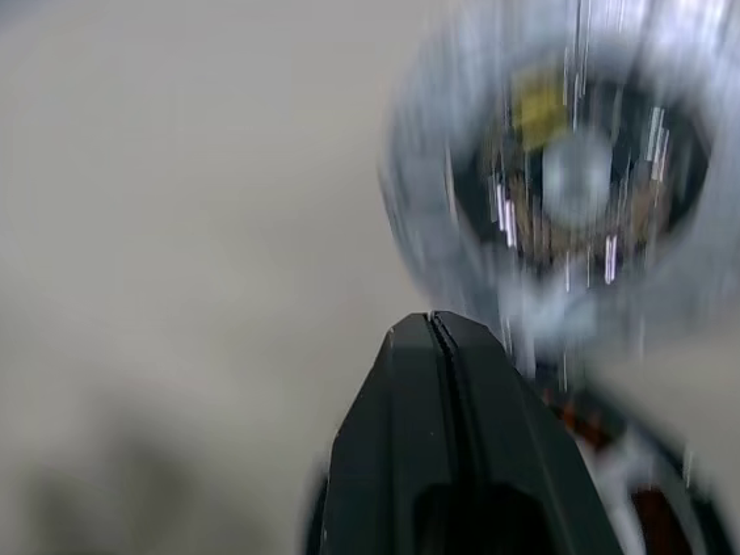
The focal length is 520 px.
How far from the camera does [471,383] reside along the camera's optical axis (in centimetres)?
6.8

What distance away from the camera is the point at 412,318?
0.092 metres

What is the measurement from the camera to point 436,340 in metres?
0.081

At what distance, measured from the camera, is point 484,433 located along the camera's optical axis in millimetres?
61

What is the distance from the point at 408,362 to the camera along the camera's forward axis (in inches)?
2.88

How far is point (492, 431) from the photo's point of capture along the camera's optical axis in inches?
2.44

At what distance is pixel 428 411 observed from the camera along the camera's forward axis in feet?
0.215

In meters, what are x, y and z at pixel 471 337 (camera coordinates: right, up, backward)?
(0.016, -0.009, -0.078)

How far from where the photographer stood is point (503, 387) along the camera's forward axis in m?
0.068

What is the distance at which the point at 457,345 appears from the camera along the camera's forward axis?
76mm

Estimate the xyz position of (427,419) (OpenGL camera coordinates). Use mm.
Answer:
(7, -18, -64)
